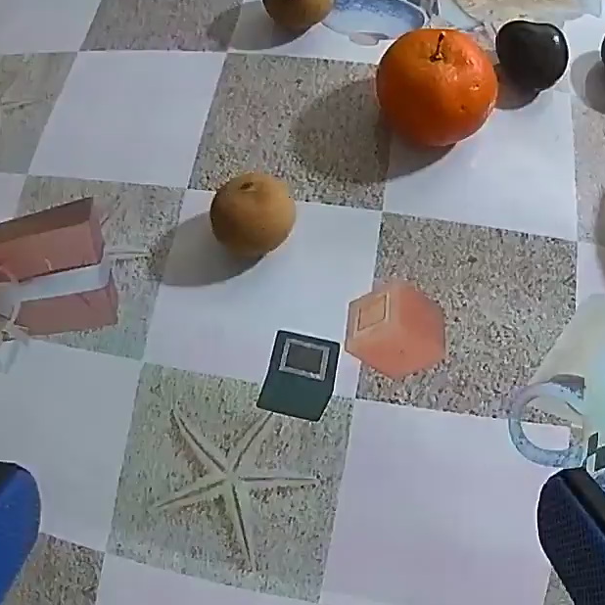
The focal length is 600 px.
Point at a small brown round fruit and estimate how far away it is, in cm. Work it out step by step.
Position in the image: (254, 209)
Endpoints: (215, 233), (290, 195)
Apparent size = sqrt((290 - 215)^2 + (233 - 195)^2) = 84 px
Actual size ≈ 2.5 cm
Distance from the camera = focal length * actual size / apparent size = 600 * 2.5 / 84 = 17.9 cm
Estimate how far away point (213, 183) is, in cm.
20.4
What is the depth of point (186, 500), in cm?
17.1
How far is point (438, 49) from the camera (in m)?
0.171
